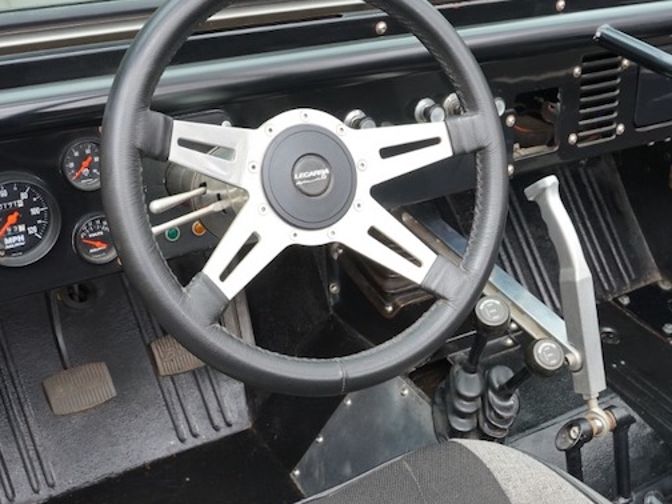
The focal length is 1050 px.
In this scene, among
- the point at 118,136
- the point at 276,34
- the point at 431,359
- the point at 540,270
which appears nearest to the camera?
the point at 118,136

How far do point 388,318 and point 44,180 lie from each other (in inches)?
36.2

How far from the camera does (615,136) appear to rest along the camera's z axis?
207 cm

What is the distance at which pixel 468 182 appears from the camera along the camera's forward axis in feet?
6.26

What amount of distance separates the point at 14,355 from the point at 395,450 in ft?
2.60

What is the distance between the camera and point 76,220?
1.61 meters

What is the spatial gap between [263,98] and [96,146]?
0.26 metres

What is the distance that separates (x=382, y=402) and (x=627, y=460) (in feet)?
1.64

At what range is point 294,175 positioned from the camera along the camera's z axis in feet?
4.11

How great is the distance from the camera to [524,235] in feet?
8.52

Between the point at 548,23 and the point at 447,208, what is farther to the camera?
the point at 447,208

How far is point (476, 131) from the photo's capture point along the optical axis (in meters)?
1.35

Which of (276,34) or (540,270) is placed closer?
(276,34)

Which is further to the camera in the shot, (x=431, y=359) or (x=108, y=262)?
(x=431, y=359)

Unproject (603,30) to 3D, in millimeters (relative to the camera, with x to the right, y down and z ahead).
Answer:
(469, -390, 1819)

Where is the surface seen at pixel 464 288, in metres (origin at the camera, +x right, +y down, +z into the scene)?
(0.16, 0.05, 1.33)

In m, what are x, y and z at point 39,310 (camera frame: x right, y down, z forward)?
(-0.60, 0.12, 2.17)

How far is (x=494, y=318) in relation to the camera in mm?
1636

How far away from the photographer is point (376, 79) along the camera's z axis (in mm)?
1682

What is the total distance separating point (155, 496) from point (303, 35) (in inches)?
39.5

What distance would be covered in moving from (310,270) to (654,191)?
936 millimetres

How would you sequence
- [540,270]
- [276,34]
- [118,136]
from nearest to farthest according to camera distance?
[118,136], [276,34], [540,270]

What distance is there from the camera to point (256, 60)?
1.56 m
